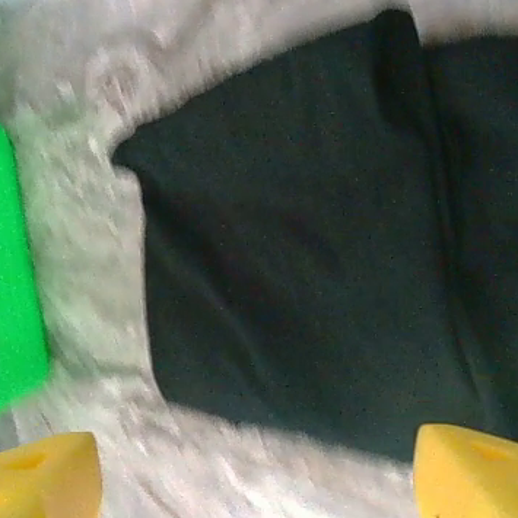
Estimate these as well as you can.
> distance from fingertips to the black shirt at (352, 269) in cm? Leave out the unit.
19.6
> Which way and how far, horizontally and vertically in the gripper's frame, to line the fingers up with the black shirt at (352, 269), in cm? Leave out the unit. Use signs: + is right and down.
[4.9, 6.1]
